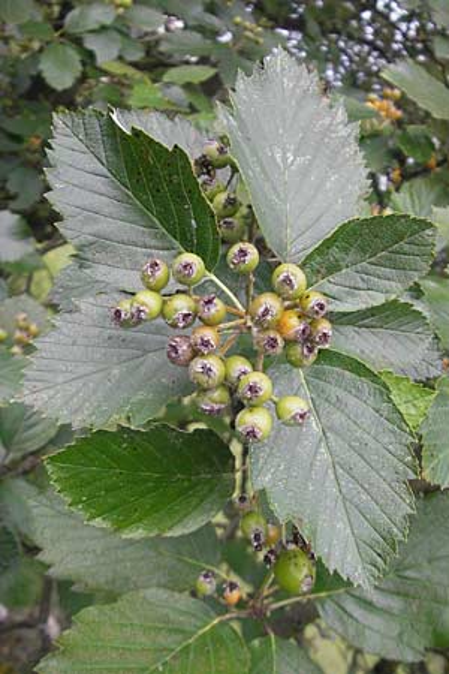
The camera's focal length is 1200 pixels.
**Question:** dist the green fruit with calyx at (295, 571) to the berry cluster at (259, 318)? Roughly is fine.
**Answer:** Approximately 106 millimetres.

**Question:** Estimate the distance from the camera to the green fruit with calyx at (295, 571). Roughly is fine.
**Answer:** Approximately 401 millimetres.

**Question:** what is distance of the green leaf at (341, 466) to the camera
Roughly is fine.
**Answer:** Approximately 348 millimetres.

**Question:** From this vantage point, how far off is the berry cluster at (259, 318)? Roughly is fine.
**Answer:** Approximately 337 millimetres.

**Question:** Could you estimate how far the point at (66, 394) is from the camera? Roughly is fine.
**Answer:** Approximately 348 millimetres.

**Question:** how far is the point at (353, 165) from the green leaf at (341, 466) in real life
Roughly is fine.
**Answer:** Approximately 100 millimetres.

